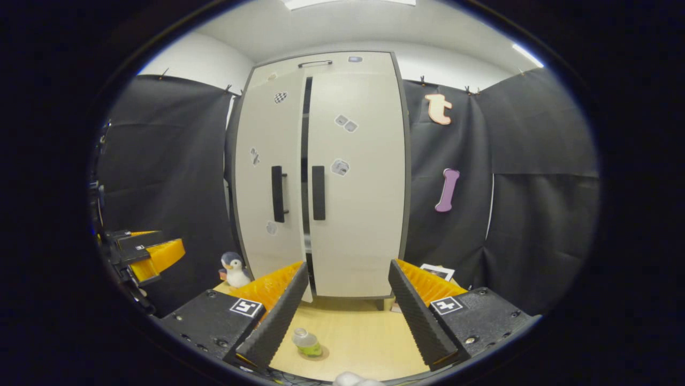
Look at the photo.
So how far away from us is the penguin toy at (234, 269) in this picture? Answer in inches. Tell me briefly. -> 22.3 inches.
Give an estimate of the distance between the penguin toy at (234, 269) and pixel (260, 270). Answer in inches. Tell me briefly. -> About 10.1 inches.
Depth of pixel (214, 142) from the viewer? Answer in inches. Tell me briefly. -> Roughly 34.9 inches.
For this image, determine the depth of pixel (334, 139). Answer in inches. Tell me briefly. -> Around 15.6 inches.
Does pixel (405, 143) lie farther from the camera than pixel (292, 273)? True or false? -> true
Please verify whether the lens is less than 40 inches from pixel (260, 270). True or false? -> true
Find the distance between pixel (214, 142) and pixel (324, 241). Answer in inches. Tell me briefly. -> Around 43.8 inches, point to point.
